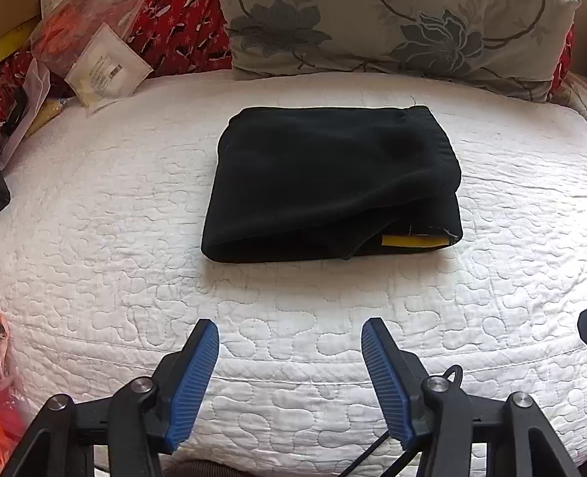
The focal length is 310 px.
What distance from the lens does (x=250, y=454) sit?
0.184m

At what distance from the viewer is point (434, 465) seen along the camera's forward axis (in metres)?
0.044

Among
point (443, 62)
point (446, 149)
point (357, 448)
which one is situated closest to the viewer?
point (357, 448)

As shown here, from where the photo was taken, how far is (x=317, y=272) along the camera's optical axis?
239 mm

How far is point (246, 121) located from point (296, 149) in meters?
0.075

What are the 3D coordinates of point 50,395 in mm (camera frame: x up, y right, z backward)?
(-152, -239, -200)

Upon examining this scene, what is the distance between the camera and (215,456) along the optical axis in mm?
187

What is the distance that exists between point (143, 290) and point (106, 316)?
4.4 centimetres

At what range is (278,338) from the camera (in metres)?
0.212

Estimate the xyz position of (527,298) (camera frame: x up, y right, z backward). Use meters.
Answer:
(-0.053, 0.214, -0.217)

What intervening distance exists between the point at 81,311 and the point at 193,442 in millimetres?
155

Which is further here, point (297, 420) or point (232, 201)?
point (232, 201)

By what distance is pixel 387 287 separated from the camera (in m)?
0.231

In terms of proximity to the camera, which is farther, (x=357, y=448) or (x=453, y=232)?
(x=453, y=232)

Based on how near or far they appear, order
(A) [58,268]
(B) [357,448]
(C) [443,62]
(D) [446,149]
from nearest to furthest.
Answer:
(B) [357,448] < (D) [446,149] < (A) [58,268] < (C) [443,62]

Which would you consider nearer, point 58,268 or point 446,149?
point 446,149

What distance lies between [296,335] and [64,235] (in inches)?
10.84

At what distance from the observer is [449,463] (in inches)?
1.71

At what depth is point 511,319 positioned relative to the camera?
208 millimetres

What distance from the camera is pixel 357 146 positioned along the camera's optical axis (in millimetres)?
224

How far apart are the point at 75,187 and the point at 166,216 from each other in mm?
172

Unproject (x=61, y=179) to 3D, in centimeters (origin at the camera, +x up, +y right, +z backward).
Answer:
(8.9, -33.4, -34.5)

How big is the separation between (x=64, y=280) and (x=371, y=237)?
0.956 feet
